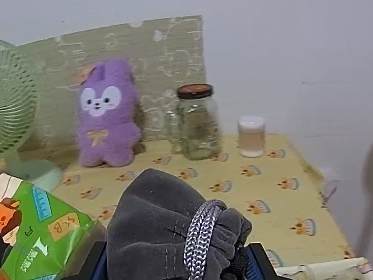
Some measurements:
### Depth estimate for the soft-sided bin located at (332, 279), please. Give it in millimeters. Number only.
229

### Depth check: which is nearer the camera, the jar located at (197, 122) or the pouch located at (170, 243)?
pouch

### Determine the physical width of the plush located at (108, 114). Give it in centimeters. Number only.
12.2

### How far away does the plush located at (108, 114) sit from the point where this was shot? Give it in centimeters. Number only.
60.6

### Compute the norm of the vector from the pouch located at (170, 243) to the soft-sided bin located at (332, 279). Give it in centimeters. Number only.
19.4

